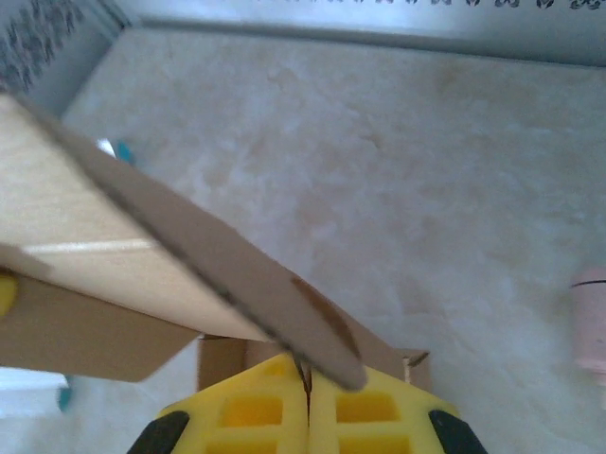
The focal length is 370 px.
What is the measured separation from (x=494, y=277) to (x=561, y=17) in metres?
0.238

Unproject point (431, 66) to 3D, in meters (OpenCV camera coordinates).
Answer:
(0.132, -0.170, 0.383)

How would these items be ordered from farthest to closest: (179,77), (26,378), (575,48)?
(179,77), (26,378), (575,48)

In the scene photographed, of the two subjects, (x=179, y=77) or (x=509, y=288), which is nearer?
(x=509, y=288)

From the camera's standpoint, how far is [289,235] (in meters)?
0.365

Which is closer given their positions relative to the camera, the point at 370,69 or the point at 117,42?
the point at 370,69

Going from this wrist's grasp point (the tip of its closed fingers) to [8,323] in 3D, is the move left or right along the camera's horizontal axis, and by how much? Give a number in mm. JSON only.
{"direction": "left", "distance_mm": 133}

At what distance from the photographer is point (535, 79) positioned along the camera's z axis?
13.27 inches

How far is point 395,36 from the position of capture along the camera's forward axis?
416 millimetres

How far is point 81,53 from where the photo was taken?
0.643 meters

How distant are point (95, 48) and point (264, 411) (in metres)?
0.778

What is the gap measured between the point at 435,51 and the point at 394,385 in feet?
1.331

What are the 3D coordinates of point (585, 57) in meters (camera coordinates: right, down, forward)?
(0.257, -0.158, 0.336)

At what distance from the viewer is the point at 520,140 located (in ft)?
1.052

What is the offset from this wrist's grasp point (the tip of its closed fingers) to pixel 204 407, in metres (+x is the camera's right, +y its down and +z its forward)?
(-0.018, -0.004, -0.028)

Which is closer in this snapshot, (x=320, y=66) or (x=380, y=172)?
(x=380, y=172)

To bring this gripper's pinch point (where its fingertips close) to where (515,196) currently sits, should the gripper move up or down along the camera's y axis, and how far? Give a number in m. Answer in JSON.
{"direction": "up", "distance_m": 0.064}

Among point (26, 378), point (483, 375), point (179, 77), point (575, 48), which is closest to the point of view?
point (483, 375)

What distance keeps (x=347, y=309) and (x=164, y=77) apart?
436 mm

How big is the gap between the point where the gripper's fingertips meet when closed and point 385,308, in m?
0.226

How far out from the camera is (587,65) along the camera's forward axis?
0.331 meters

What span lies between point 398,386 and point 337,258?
10.49 inches

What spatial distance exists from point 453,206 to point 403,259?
0.063 meters

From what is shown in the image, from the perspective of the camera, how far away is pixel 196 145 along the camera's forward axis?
45.9 cm

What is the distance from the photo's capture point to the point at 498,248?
29.4cm

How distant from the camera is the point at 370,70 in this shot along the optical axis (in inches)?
16.08

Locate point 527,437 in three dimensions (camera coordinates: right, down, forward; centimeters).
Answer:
(14.9, 13.7, 24.4)
